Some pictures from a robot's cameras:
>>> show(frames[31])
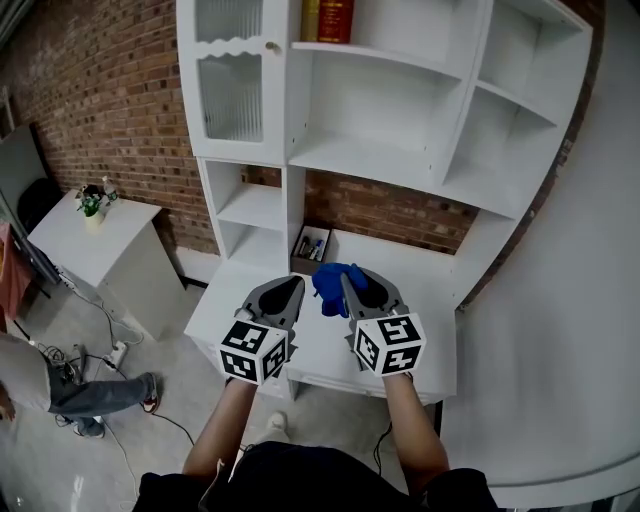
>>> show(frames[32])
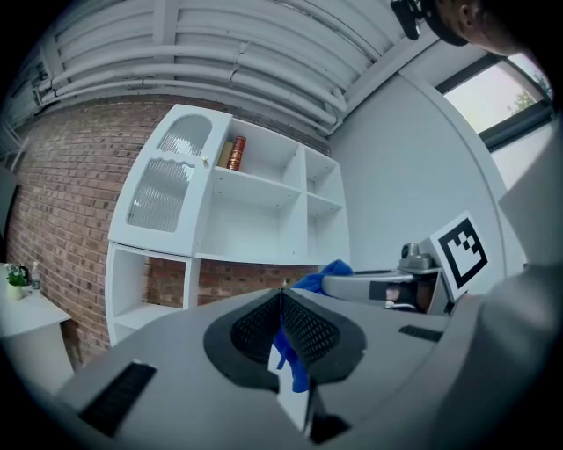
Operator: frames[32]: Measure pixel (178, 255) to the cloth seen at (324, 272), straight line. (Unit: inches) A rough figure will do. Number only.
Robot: 16
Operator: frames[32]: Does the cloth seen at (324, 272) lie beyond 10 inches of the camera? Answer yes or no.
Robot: No
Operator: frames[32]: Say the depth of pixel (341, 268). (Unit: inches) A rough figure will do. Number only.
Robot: 6
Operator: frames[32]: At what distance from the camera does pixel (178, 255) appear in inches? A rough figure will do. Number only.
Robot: 13
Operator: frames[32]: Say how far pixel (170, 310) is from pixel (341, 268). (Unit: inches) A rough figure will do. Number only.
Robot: 29
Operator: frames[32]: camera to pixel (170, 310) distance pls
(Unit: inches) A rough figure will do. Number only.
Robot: 17
